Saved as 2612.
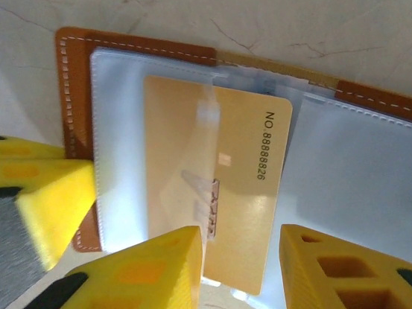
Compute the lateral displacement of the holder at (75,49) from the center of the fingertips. For the holder at (75,49): 6.0 cm to the left.
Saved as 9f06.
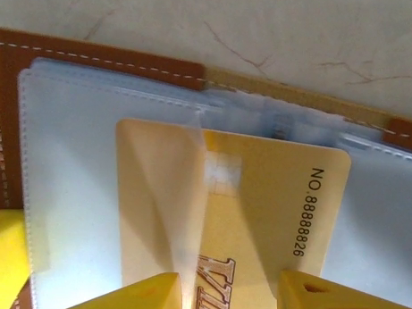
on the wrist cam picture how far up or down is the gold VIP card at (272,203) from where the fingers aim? About 2.6 cm up.
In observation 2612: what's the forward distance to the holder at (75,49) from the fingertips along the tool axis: The holder at (75,49) is 4.1 cm ahead.
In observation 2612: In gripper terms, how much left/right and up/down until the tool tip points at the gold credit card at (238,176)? Jog 0.0 cm to the left and 1.2 cm up.
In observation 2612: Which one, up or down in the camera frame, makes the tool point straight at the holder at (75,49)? Up in the wrist-cam view.
